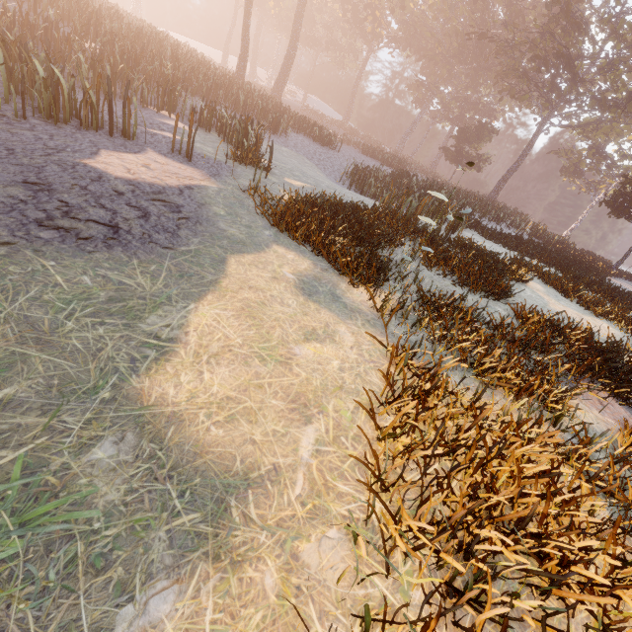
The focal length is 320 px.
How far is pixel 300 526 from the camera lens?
2.03m

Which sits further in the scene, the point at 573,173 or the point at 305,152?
the point at 573,173

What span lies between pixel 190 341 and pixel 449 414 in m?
2.64

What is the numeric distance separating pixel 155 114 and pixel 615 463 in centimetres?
1536

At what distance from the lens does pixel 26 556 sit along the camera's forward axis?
4.90 feet

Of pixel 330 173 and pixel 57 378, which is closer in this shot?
pixel 57 378

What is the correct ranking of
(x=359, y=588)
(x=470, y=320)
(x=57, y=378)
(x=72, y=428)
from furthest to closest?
(x=470, y=320), (x=57, y=378), (x=72, y=428), (x=359, y=588)

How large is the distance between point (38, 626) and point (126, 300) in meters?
2.43

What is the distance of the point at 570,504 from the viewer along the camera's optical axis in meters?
2.58

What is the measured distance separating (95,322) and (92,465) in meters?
1.36

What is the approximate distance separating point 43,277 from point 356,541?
351cm

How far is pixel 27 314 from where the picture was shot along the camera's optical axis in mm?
2594

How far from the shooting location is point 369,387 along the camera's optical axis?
3.42 m

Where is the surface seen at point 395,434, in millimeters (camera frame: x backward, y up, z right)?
(-2623, -988, 660)

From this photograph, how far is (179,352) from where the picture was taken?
2.84 meters

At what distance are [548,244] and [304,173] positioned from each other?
18.6 metres

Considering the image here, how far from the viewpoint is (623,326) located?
384 inches

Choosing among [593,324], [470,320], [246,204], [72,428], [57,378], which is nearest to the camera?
[72,428]

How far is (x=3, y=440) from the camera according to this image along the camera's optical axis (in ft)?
6.01

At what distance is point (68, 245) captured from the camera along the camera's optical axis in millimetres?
3523

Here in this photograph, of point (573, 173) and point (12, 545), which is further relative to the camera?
point (573, 173)

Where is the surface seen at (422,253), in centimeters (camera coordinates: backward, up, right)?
(-826, 164, 277)

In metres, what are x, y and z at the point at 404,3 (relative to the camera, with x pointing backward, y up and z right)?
(-36.69, 36.29, 10.26)
